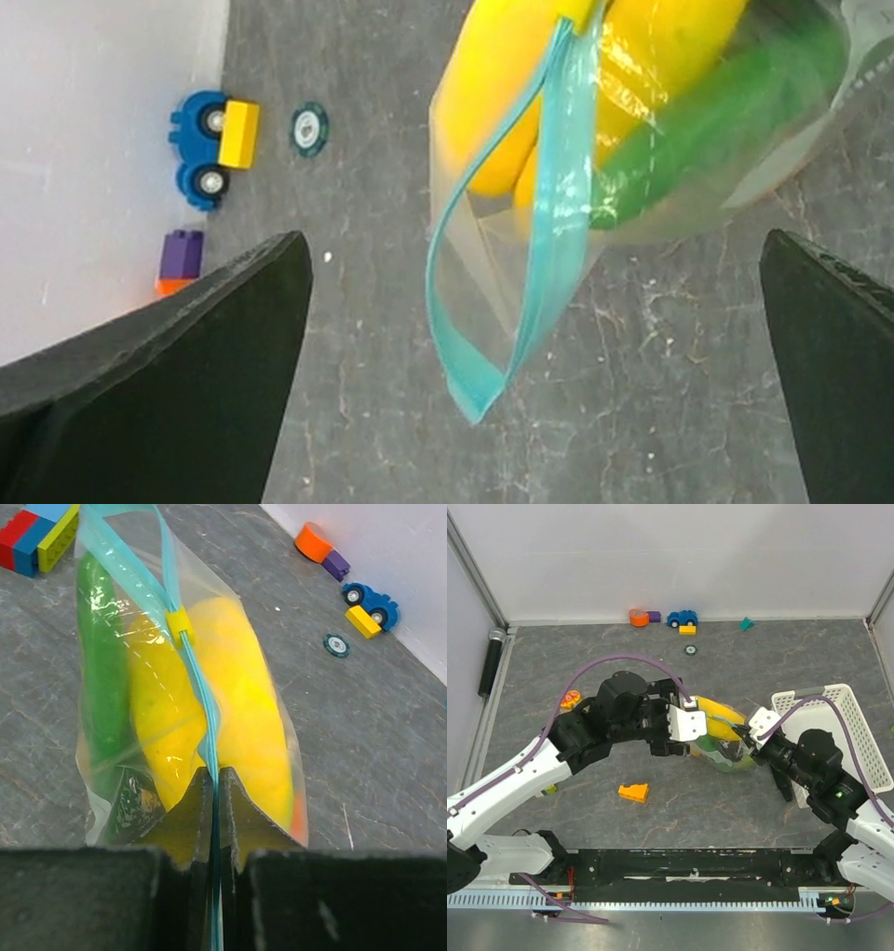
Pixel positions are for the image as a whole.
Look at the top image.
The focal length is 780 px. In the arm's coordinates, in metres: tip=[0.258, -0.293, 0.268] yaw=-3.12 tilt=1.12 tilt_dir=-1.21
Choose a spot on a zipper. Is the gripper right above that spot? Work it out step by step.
Zipper: at (565, 168)
Going straight down, the gripper lands at: (862, 249)
Gap right in the picture ≈ -0.012 m
Gap up in the picture ≈ 0.018 m
Picture right, in the arm's axes = (cos(yaw), sin(yaw)) = (cos(-3.12), sin(-3.12)) = (-1.000, -0.022)
Picture up, in the arm's axes = (-sin(yaw), cos(yaw)) = (0.022, -1.000)
Move = gap right × picture right + gap up × picture up = -0.012 × (-1.000, -0.022) + 0.018 × (0.022, -1.000) = (0.012, -0.018) m
Goal = tip + move = (0.258, -0.293) + (0.012, -0.018) = (0.270, -0.311) m
Distance to move = √(0.012² + (-0.018)²) = 0.022 m
Lined up (within 0.02 m)? 0.022 ≥ 0.02, so no
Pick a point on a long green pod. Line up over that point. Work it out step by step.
Long green pod: at (709, 99)
Going straight down, the gripper lands at: (862, 249)
Gap right in the picture ≈ 0.007 m, ignoring height (the point only appears left of the landing spot because of the viewpoint)
Gap up in the picture ≈ 0.039 m
Picture right, in the arm's axes = (cos(yaw), sin(yaw)) = (cos(-3.12), sin(-3.12)) = (-1.000, -0.022)
Picture up, in the arm's axes = (-sin(yaw), cos(yaw)) = (0.022, -1.000)
Move = gap right × picture right + gap up × picture up = 0.007 × (-1.000, -0.022) + 0.039 × (0.022, -1.000) = (-0.006, -0.039) m
Goal = tip + move = (0.258, -0.293) + (-0.006, -0.039) = (0.252, -0.332) m
Distance to move = √((-0.006)² + (-0.039)²) = 0.039 m
Lined up to begin with (within 0.02 m)? 0.039 ≥ 0.02, so no
